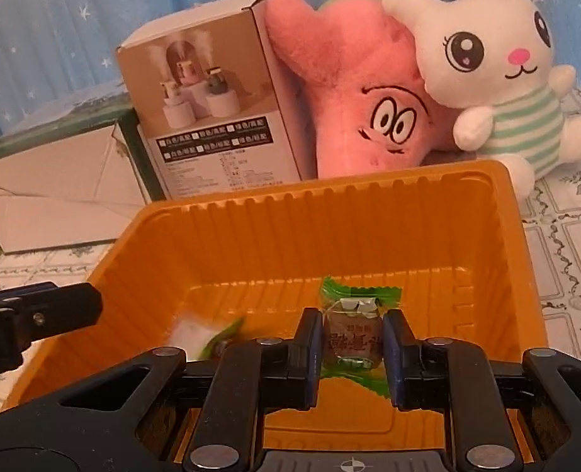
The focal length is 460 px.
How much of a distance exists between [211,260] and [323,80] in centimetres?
17.1

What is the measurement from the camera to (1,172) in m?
0.454

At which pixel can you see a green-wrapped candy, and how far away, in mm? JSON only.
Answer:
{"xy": [355, 326], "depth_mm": 132}

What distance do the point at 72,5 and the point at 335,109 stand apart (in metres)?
0.670

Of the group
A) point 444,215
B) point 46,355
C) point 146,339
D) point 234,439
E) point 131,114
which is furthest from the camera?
point 131,114

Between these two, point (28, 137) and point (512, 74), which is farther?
point (28, 137)

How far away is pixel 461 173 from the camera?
0.899 ft

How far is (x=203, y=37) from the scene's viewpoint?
1.143ft

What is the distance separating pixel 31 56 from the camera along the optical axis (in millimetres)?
913

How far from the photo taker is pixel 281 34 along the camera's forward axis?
35.2 cm

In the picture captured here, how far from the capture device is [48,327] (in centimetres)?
16.1

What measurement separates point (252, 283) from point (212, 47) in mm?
188

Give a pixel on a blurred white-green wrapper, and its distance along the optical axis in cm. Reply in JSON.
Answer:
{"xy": [203, 333], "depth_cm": 32.7}

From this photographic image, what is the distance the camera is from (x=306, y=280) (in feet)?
1.118

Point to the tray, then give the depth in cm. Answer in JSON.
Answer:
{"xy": [289, 226], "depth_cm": 32.6}

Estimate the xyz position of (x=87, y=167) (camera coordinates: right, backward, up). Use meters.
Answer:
(-0.199, -0.425, 0.063)

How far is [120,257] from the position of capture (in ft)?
1.063

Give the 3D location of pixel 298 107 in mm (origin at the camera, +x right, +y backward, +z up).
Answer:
(6, -402, 111)

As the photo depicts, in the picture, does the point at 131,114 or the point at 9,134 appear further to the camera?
the point at 9,134

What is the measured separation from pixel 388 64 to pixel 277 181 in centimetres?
14.1
